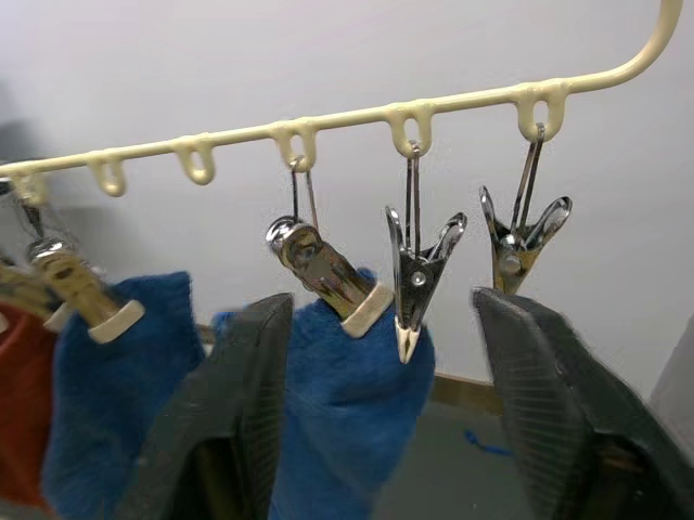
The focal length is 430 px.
- I'd like the distance from the camera to pixel x=77, y=313.
Options: 20.4 centimeters | 199.3 centimeters | 93.3 centimeters | 43.6 centimeters
- 20.4 centimeters
- In the actual world, pixel x=77, y=313 is how far from pixel x=554, y=330?
Options: 44.8 centimeters | 21.2 centimeters
- 21.2 centimeters
- What's the camera depth reading for pixel x=545, y=342?
Options: 2.4 centimeters | 13.2 centimeters | 7.5 centimeters | 4.3 centimeters
- 7.5 centimeters
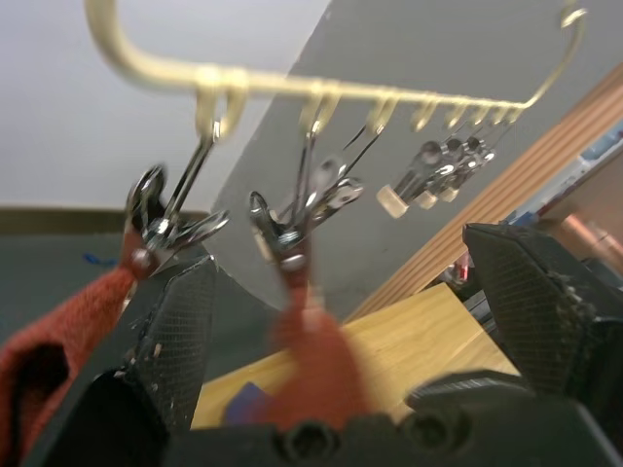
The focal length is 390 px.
- I'd like the distance from the camera to pixel x=553, y=366.
Options: 4.9 centimeters | 3.4 centimeters | 7.0 centimeters
- 7.0 centimeters
- In the actual world, pixel x=428, y=268 is how far from pixel x=128, y=375?
Options: 53.4 centimeters | 29.7 centimeters
- 53.4 centimeters
- What's the camera depth reading for pixel x=450, y=310?
Options: 36.2 centimeters | 12.9 centimeters | 21.6 centimeters | 60.6 centimeters
- 60.6 centimeters
